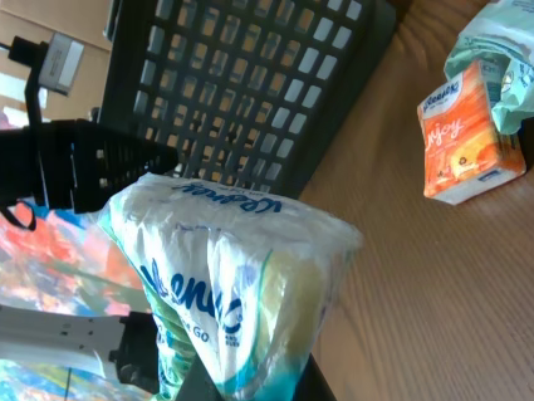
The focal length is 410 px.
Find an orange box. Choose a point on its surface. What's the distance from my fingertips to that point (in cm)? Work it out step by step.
Where the fingertips would meet: at (240, 374), depth ≈ 9.5 cm
Orange box: at (473, 156), depth ≈ 22.6 cm
Forward = object depth - fingertip depth = 22.6 - 9.5 = 13.1 cm
Right of the fingertips ≈ 13.0 cm
Down from the fingertips ≈ -7.3 cm
Distance = √(forward² + right² + down²) = √(13.1² + 13.0² + (-7.3)²) = 19.8 cm
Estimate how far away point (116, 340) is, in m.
0.48
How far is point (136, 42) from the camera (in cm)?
40.8
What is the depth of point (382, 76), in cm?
42.9
